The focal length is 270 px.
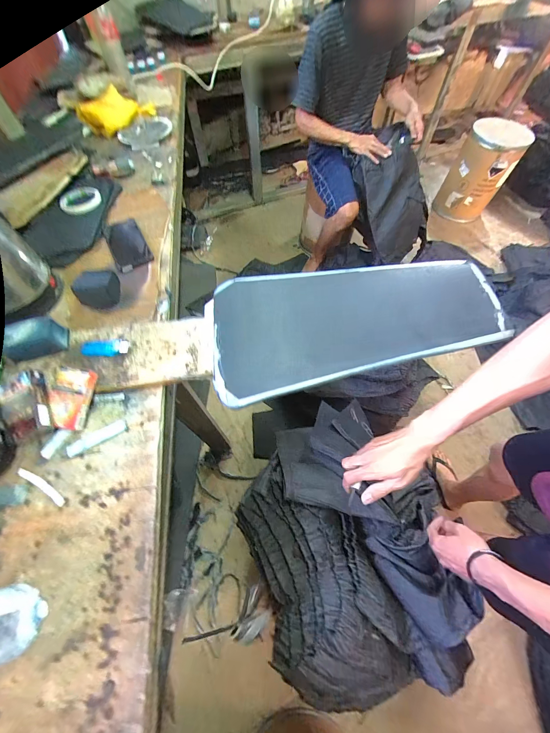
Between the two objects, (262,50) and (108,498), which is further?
(262,50)

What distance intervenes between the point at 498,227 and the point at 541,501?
2112mm

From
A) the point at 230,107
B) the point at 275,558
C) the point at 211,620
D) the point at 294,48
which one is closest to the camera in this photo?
the point at 275,558

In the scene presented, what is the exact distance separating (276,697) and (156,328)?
3.693ft

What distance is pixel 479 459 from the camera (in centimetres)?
110.6

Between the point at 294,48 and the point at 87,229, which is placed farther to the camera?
the point at 294,48

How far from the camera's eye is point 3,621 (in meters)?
0.265

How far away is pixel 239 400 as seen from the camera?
41.1 centimetres

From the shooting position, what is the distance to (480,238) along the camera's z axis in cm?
184.6

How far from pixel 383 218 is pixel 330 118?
1.628ft

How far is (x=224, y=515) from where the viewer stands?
1079 millimetres

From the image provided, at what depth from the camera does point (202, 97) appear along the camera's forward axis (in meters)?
1.714

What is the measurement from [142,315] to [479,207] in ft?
7.459

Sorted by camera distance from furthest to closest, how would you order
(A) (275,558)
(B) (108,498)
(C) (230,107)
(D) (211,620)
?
(C) (230,107) → (D) (211,620) → (A) (275,558) → (B) (108,498)

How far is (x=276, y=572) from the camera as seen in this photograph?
0.543 m

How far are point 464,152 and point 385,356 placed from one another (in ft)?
6.695

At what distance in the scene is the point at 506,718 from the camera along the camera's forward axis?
0.828m

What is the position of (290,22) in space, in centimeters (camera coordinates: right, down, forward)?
(8.2, -183.2, 145.9)

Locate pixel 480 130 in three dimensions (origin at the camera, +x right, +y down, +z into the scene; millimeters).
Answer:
(1253, -1444, 1674)

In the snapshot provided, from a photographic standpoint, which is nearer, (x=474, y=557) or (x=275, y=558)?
(x=474, y=557)

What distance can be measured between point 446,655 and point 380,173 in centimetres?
156.6

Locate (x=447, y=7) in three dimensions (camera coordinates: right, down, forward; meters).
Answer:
(0.960, -1.998, 1.526)

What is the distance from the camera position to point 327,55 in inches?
40.70
